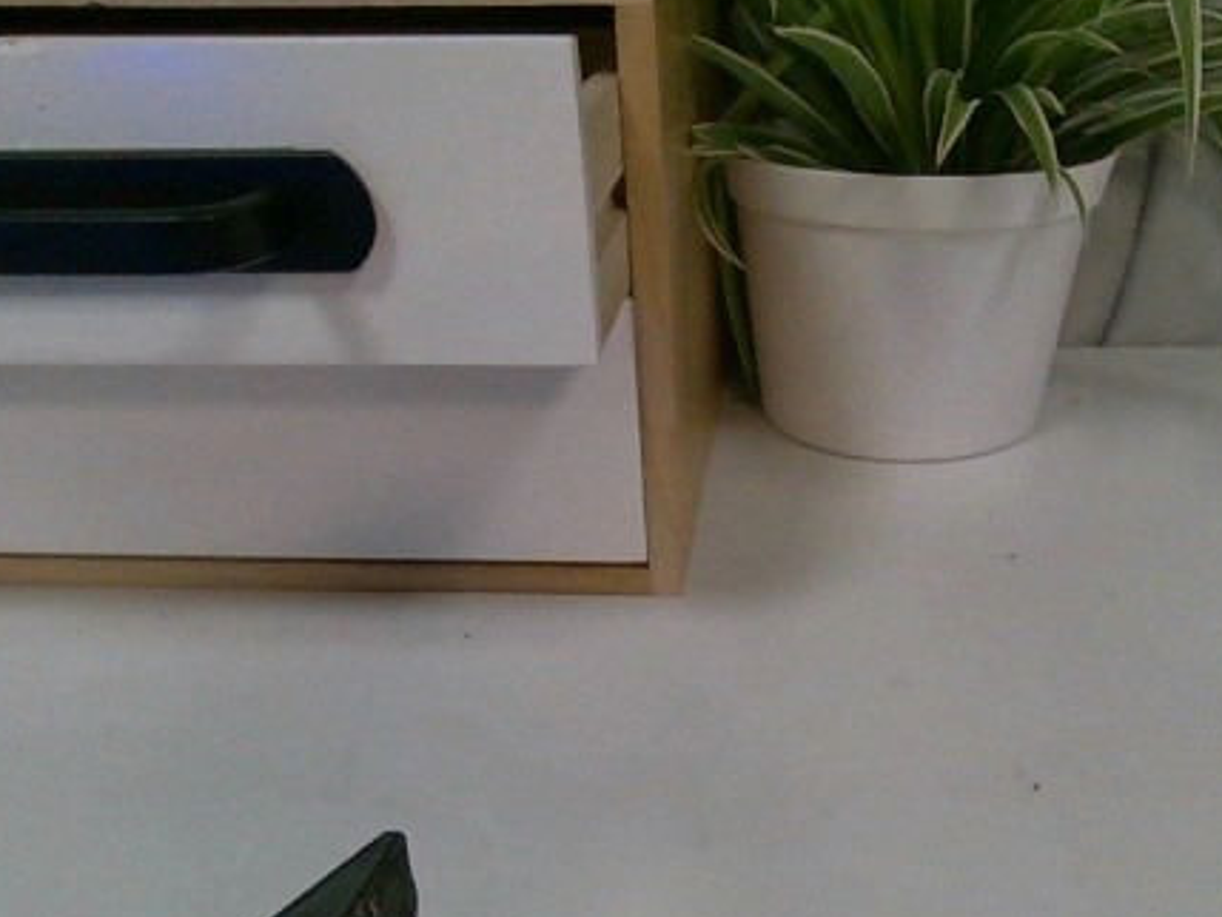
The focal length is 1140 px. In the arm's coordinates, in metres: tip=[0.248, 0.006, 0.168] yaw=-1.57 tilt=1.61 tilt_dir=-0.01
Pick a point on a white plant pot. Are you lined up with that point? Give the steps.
White plant pot: at (910, 294)
Going straight down, the gripper lands: below the picture
Offset right in the picture ~ 0.056 m
Offset up in the picture ~ 0.412 m
Picture right, in the arm's axes = (cos(yaw), sin(yaw)) = (cos(-1.57), sin(-1.57)) = (0.001, -1.000)
Picture up, in the arm's axes = (-sin(yaw), cos(yaw)) = (1.000, 0.001)
Move = offset right * picture right + offset up * picture up = 0.056 * (0.001, -1.000) + 0.412 * (1.000, 0.001) = (0.412, -0.056) m
Goal = tip + move = (0.248, 0.006) + (0.412, -0.056) = (0.660, -0.050) m
Distance to move = sqrt(0.412**2 + (-0.056)**2) = 0.416 m
Lined up (within 0.02 m)? 0.416 >= 0.02, so no
